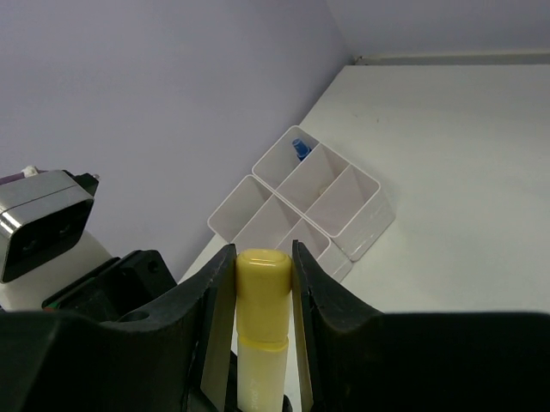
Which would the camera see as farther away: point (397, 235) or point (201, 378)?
point (397, 235)
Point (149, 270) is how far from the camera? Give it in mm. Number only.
192
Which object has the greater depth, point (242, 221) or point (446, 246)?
point (242, 221)
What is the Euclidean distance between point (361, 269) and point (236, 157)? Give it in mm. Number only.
353
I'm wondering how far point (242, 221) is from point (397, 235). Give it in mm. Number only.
219
